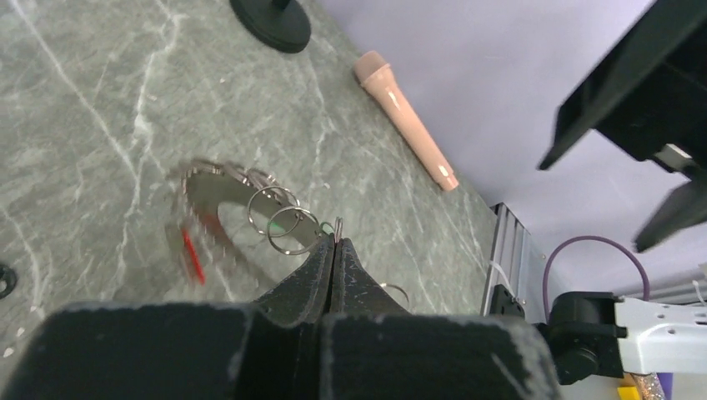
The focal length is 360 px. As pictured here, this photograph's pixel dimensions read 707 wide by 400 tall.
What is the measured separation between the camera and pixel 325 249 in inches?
4.91

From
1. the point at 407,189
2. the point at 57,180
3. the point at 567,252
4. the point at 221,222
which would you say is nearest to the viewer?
the point at 57,180

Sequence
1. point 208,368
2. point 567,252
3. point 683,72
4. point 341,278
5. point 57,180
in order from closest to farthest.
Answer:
point 208,368, point 341,278, point 683,72, point 57,180, point 567,252

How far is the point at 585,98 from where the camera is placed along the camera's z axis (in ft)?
0.66

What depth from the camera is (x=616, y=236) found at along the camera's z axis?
624mm

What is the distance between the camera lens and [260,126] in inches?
14.74

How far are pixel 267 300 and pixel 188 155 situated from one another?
265 mm

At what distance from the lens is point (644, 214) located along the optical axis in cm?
58.2

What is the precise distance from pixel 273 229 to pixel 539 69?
0.45m

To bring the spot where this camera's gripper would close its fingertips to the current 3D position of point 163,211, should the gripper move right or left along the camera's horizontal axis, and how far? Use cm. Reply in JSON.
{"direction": "left", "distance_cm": 14.0}

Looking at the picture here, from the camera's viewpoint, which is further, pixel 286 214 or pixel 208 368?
pixel 286 214

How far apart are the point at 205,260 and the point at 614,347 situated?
40.4cm

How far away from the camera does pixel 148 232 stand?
26.5 centimetres

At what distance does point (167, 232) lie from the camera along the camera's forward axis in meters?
0.27

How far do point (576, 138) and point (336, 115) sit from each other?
324mm

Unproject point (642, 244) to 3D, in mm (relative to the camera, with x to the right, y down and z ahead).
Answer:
(139, 20, 170)

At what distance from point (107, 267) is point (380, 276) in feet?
0.84

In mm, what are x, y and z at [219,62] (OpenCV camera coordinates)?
(-139, -146, 374)

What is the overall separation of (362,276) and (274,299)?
2.7cm

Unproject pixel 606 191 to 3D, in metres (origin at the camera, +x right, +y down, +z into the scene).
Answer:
(0.417, -0.018, 0.585)

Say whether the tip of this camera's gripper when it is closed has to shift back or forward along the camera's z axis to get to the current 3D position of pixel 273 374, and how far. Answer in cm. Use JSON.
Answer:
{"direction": "back", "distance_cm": 10.3}

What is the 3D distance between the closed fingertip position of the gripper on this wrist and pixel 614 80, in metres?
0.17

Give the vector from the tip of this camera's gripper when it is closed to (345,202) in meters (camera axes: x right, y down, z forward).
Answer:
(-0.002, -0.018, 0.263)

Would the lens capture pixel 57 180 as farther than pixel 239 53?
No

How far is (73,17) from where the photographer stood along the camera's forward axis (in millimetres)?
292

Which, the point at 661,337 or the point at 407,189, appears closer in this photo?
the point at 661,337

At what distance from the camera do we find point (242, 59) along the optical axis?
1.300ft
